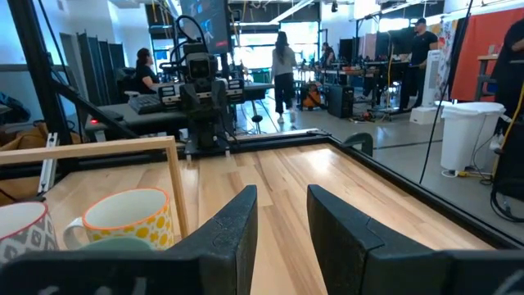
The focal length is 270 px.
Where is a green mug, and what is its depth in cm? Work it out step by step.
Pixel: (124, 242)
Endpoints: (88, 243), (149, 243)
Size in pixels = 149 - 88 = 61 px
Actual size ≈ 5.4 cm
Distance from the camera = focal length · actual size / size in pixels = 270 · 5.4 / 61 = 23.9 cm
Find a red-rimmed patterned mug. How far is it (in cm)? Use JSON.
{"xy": [28, 236], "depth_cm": 25.7}
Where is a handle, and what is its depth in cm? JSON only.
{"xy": [68, 233], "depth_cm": 27.5}
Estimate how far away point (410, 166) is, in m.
2.702
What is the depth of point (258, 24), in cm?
490.9
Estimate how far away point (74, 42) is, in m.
4.036
